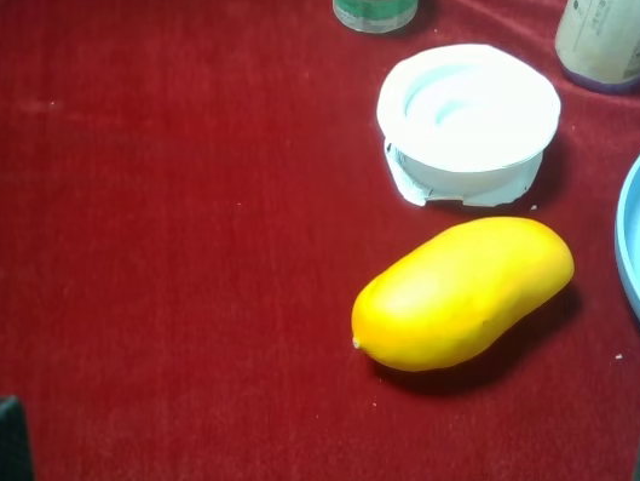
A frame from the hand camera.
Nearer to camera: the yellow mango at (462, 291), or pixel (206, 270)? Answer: the yellow mango at (462, 291)
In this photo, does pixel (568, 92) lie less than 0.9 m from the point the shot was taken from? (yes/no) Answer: yes
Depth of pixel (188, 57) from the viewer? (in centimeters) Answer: 50.4 cm
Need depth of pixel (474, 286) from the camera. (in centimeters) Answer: 34.4 cm
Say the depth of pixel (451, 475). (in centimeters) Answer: 34.8 cm
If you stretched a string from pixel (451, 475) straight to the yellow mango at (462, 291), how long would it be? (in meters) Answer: 0.088 m
